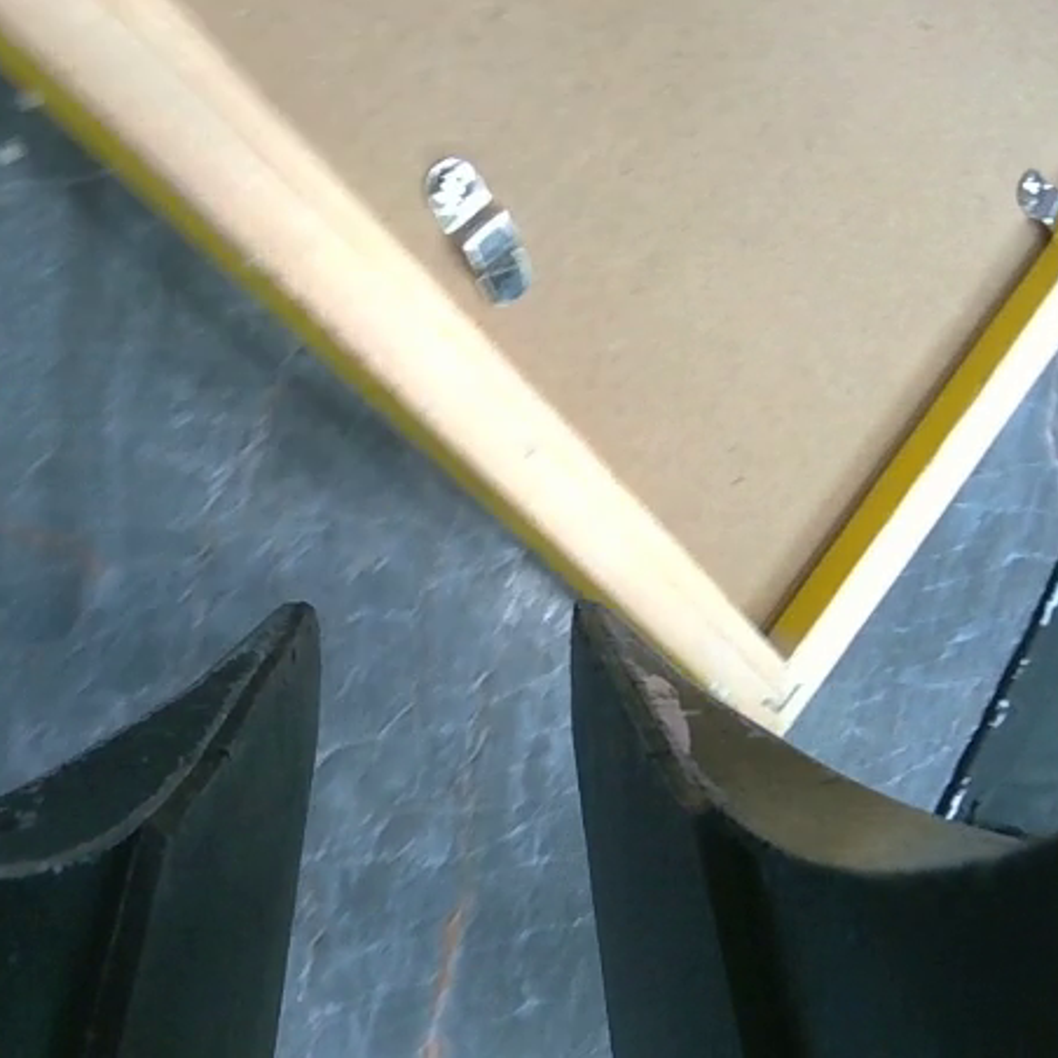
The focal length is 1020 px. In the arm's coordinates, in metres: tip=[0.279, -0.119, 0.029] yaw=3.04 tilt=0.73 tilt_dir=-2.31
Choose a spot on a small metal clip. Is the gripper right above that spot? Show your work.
Small metal clip: pixel (476, 221)
Going straight down, the gripper lands at: (374, 572)
Gap right in the image: about 0.012 m
Gap up in the image: about 0.058 m
Image right, in the arm's axes = (cos(yaw), sin(yaw)) = (cos(3.04), sin(3.04)) = (-0.995, 0.101)
Image up, in the arm's axes = (-sin(yaw), cos(yaw)) = (-0.101, -0.995)
Move = gap right * image right + gap up * image up = 0.012 * (-0.995, 0.101) + 0.058 * (-0.101, -0.995) = (-0.018, -0.056) m
New position = tip + move = (0.279, -0.119) + (-0.018, -0.056) = (0.261, -0.175) m
Length of the move = sqrt((-0.018)^2 + (-0.056)^2) = 0.059 m
Lined up (within 0.02 m)? 0.059 >= 0.02, so no
